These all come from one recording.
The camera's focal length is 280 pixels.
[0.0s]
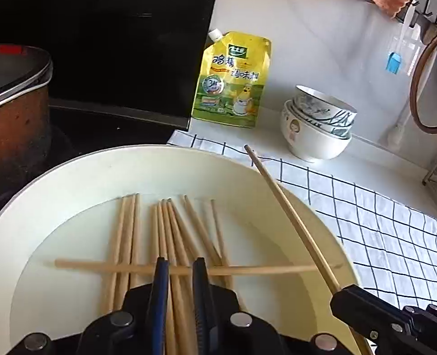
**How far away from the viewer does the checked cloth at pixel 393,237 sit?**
15.5in

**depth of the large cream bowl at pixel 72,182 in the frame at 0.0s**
8.7in

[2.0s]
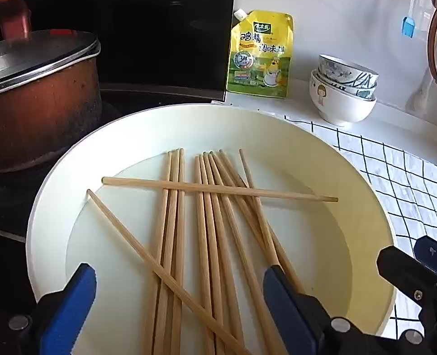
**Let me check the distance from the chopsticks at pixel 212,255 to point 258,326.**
2.7in

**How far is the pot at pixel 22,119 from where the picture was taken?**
7.5in

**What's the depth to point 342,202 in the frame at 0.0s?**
16.2in

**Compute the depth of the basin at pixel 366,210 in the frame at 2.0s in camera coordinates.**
9.1in

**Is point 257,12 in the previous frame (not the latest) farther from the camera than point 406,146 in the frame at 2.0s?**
no

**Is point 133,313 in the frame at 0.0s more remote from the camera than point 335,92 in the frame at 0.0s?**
no

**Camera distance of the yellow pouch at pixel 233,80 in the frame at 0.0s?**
19.2in

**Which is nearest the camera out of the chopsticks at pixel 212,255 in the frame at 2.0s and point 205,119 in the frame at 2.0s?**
the chopsticks at pixel 212,255 in the frame at 2.0s

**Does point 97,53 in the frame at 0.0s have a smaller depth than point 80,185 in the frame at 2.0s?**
no

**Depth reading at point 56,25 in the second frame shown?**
16.4in

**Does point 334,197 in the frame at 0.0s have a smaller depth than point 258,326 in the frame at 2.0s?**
no

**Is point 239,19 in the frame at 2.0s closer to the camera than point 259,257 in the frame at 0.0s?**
no

